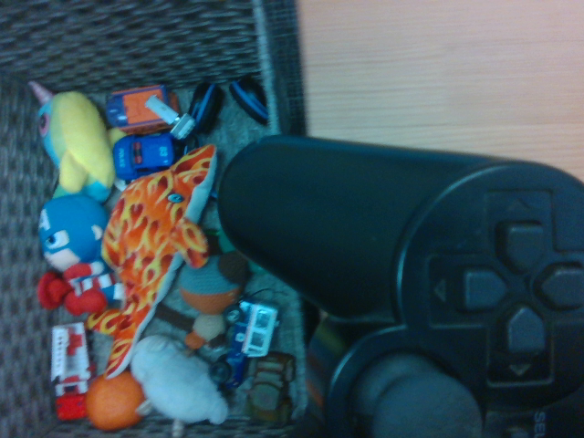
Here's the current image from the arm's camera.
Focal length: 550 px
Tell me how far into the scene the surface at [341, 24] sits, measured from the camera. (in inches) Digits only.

11.2

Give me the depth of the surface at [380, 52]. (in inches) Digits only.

11.0

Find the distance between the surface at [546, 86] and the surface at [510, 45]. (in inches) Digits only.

1.0

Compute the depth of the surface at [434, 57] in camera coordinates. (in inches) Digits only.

10.9

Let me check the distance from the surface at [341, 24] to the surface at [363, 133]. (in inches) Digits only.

2.3

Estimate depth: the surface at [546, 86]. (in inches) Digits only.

10.6

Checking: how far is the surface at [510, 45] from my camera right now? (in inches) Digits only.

10.8

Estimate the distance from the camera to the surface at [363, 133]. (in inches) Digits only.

10.9

